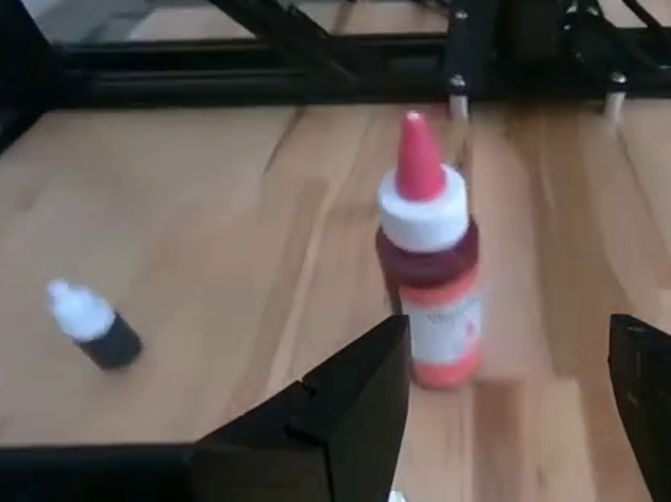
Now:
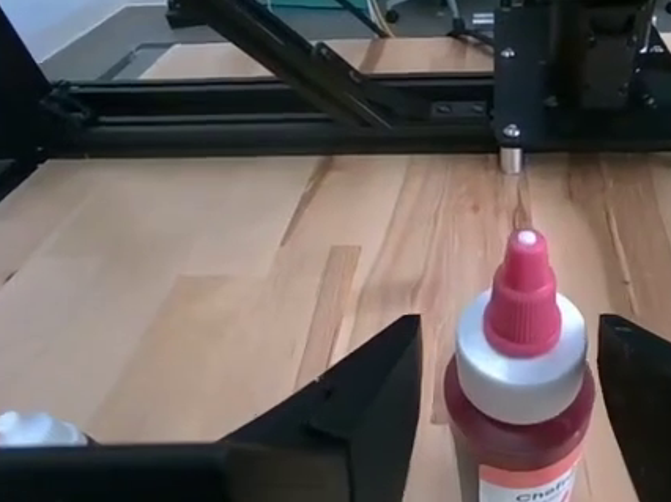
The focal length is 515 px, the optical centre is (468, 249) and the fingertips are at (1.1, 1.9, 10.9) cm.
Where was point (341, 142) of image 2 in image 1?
[310, 93]
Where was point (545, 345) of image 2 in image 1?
[437, 195]
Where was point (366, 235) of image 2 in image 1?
[333, 172]
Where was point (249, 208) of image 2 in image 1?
[230, 151]
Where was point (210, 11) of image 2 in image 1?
out of view
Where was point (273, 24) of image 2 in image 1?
out of view
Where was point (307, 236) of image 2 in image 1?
[283, 174]
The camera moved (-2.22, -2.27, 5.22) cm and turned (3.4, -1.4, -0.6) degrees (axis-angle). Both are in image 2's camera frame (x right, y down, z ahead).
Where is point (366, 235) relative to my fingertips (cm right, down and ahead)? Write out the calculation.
In image 1: (333, 172)
Lens distortion: small
With the camera's turn undone = (333, 172) rotated by (-3.4, 1.4, 0.6) degrees = (348, 202)
Disparity in y = 202 - 235 = -33 px
Pixels from centre = 202 - 249 = -47 px
Depth = (focal length × move down - pixels from centre × move ahead) / disparity = (515 × (-2.27) - (-47) × 5.22) / (-33) = (-1169.05 - (-245.34)) / (-33) = -923.71 / (-33) = 28.0 cm
Right of the camera = (x - centre x) × depth / focal length = (366 - 468) × 28.0 / 515 = -5.5 cm
Down from the camera = (y - centre y) × depth / focal length = (235 - 249) × 28.0 / 515 = -0.8 cm
Offset = (right, down, depth) - fingertips = (-5.5, -0.8, 28.0) - (1.1, 1.9, 10.9) = (-6.6, -2.7, 17.1) cm
Between the fingers? no
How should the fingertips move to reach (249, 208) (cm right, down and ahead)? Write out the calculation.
In image 1: (230, 151)
Lens distortion: small
With the camera's turn undone = (230, 151) rotated by (-3.4, 1.4, 0.6) degrees = (248, 181)
Disparity in y = 181 - 208 = -27 px
Pixels from centre = 181 - 249 = -68 px
Depth = (focal length × move down - pixels from centre × move ahead) / disparity = (515 × (-2.27) - (-68) × 5.22) / (-27) = (-1169.05 - (-354.96)) / (-27) = -814.09 / (-27) = 30.2 cm
Right of the camera = (x - centre x) × depth / focal length = (249 - 468) × 30.2 / 515 = -12.8 cm
Down from the camera = (y - centre y) × depth / focal length = (208 - 249) × 30.2 / 515 = -2.4 cm
Offset = (right, down, depth) - fingertips = (-12.8, -2.4, 30.2) - (1.1, 1.9, 10.9) = (-13.9, -4.3, 19.3) cm
Between the fingers? no
